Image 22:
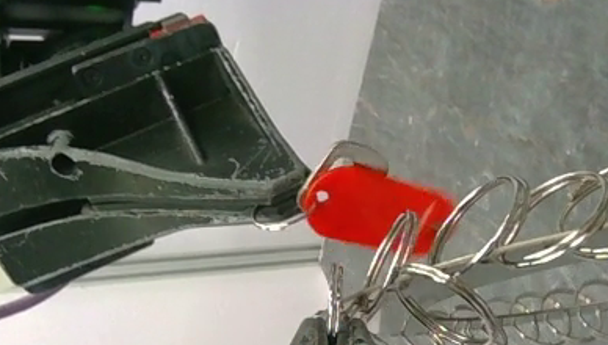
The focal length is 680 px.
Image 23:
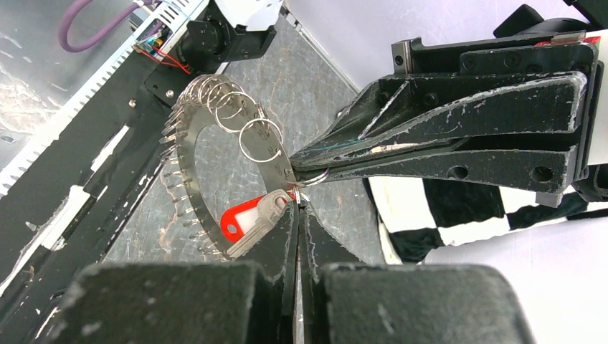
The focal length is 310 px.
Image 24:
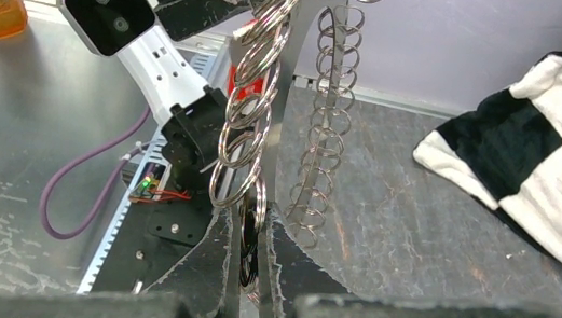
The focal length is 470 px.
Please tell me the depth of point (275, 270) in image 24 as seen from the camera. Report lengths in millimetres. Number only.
91
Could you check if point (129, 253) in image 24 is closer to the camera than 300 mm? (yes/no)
no
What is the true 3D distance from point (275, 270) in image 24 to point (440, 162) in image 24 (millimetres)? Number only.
642
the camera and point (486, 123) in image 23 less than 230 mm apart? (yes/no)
yes
